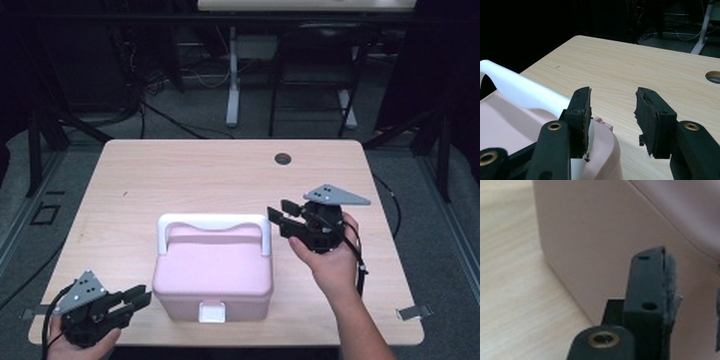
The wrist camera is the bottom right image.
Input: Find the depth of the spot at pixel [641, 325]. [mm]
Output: 77 millimeters.
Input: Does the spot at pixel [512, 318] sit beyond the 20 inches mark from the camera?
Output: No.
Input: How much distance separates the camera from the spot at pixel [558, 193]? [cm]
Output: 19.6 centimeters.
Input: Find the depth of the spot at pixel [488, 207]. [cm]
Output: 30.2 centimeters.
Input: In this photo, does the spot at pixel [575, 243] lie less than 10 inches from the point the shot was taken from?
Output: Yes.
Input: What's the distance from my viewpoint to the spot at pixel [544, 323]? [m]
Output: 0.241 meters.
